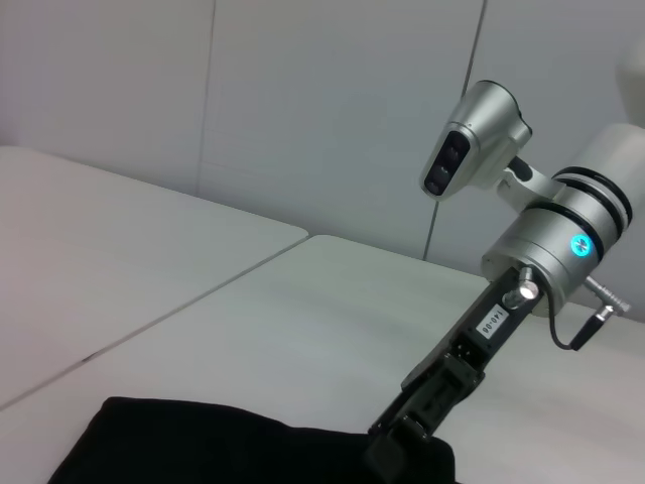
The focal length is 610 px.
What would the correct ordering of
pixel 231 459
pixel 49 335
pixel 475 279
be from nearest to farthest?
1. pixel 231 459
2. pixel 49 335
3. pixel 475 279

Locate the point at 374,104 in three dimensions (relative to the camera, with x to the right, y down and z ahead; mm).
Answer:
(82, -196, 853)

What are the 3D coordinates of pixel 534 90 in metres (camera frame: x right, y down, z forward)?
(0.276, -0.196, 0.780)

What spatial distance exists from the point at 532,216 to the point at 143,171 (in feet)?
2.34

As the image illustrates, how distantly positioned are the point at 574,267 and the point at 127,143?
77.4 centimetres

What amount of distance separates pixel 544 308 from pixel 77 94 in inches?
33.29

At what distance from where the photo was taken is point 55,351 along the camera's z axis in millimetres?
485

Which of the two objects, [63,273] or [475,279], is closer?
[63,273]

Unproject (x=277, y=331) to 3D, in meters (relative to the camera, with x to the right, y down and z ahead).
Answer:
(-0.036, 0.082, 0.583)

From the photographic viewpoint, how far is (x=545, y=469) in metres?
0.45

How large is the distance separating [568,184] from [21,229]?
0.58m

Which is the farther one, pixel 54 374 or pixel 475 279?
pixel 475 279

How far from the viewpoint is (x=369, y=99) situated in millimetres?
853

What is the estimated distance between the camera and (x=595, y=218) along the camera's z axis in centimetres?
42.8

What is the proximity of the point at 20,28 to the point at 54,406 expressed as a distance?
0.80m

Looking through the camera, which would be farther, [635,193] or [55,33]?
[55,33]

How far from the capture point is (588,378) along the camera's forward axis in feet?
1.97

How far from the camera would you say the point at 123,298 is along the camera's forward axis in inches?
23.29

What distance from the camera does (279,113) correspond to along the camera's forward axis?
35.54 inches

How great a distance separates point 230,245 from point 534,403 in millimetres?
410

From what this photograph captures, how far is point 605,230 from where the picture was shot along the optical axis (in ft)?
1.41

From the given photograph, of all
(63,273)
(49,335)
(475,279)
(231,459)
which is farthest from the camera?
(475,279)

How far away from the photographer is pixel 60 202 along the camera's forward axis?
82.9 centimetres
